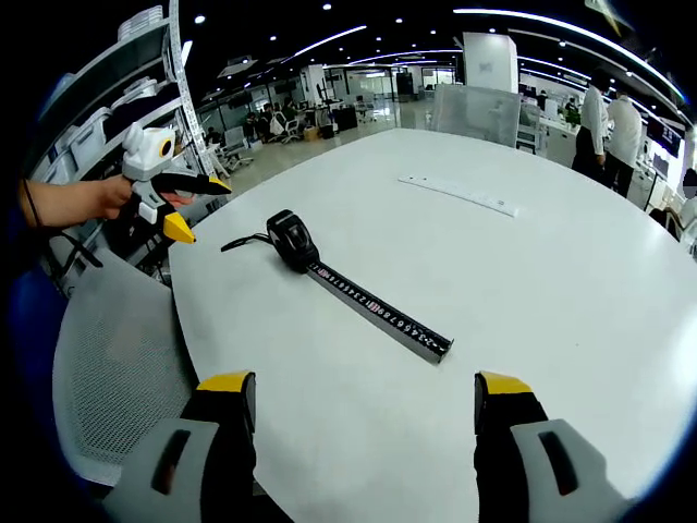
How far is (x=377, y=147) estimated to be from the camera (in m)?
0.784

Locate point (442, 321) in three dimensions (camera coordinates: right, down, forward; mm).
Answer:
(100, 65, 257)

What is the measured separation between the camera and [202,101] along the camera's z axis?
3.836 meters

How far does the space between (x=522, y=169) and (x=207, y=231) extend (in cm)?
95.6

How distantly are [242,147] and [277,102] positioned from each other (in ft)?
6.299

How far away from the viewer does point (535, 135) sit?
1.616 meters

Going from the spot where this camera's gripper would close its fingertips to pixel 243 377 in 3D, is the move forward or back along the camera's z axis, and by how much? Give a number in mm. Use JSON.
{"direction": "back", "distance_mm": 34}

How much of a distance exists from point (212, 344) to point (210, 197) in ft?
3.223

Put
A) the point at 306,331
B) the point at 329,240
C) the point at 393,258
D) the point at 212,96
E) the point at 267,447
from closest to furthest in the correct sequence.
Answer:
the point at 267,447 < the point at 306,331 < the point at 393,258 < the point at 329,240 < the point at 212,96

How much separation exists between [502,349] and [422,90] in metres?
6.874

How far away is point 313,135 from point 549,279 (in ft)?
15.956

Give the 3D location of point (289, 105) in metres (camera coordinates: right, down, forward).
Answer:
(-1.609, -3.784, 4.271)

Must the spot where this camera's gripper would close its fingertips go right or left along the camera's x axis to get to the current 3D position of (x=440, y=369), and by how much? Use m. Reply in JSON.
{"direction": "right", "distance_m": 0.083}

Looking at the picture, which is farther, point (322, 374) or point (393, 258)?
point (393, 258)

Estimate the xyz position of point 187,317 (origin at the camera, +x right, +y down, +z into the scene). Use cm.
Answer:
(-30.0, 8.9, 32.0)

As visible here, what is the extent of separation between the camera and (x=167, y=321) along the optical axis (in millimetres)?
313

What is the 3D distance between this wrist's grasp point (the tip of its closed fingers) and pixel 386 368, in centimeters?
11.6

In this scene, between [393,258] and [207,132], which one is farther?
[207,132]

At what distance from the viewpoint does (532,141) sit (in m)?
1.651

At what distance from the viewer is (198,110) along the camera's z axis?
12.876 feet

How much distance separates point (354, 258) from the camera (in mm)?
358

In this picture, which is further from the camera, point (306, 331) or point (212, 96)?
point (212, 96)

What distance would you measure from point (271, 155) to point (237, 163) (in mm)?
711

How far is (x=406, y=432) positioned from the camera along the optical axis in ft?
0.577

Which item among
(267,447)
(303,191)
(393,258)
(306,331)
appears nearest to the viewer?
(267,447)

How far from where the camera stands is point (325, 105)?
4131 mm

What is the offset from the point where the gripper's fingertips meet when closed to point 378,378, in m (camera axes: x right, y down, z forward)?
(0.017, 0.055, 0.096)
